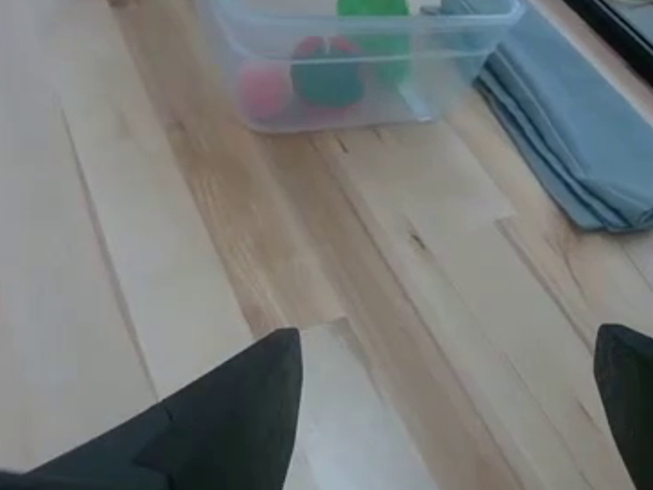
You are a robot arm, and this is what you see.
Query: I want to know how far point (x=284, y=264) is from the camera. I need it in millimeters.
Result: 286 millimeters
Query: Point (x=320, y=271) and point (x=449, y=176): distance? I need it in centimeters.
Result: 11.3 centimeters
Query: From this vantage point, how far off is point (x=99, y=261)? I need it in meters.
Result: 0.269 meters
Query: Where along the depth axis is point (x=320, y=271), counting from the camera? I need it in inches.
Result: 11.3 inches
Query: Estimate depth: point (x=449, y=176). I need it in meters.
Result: 0.349 meters
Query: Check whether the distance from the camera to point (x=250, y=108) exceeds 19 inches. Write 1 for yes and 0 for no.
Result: 0
